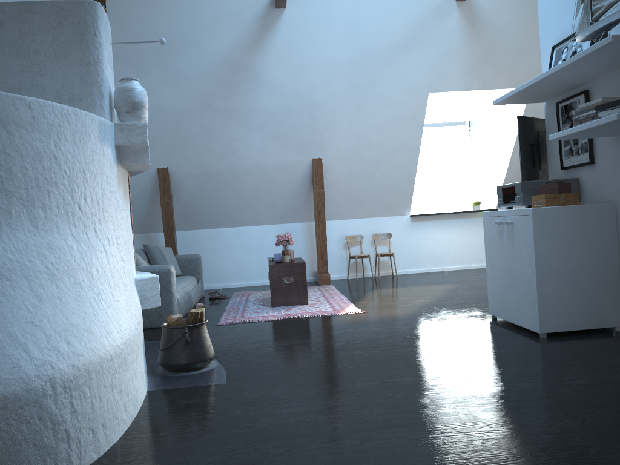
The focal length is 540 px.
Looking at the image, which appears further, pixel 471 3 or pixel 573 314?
pixel 471 3

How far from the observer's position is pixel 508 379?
9.60ft

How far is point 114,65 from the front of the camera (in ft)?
21.7

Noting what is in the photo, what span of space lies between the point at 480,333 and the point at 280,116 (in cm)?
434

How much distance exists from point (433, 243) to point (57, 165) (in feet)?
23.0

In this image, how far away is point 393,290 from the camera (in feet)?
22.3

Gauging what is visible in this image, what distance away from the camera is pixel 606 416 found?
232 cm

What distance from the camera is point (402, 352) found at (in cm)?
366

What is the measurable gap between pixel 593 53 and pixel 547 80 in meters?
0.62

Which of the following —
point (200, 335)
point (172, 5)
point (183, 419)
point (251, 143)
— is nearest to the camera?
point (183, 419)

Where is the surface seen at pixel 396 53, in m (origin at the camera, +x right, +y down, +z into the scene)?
(1.11, -2.29, 6.88)

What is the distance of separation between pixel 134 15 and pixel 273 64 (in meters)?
1.72

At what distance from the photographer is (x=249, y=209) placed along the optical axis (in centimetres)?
830

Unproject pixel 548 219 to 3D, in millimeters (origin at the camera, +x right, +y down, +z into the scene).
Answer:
(1674, -91, 3773)

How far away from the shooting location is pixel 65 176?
262 cm

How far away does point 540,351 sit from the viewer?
3447mm

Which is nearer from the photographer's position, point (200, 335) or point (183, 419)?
point (183, 419)

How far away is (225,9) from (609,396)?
560 cm

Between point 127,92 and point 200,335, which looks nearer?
point 127,92

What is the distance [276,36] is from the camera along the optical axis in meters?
6.57

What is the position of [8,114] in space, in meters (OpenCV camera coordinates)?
(-1.32, -0.52, 2.36)

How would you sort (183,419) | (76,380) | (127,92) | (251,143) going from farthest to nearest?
(251,143) > (127,92) > (183,419) > (76,380)

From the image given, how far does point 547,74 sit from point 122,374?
10.8ft
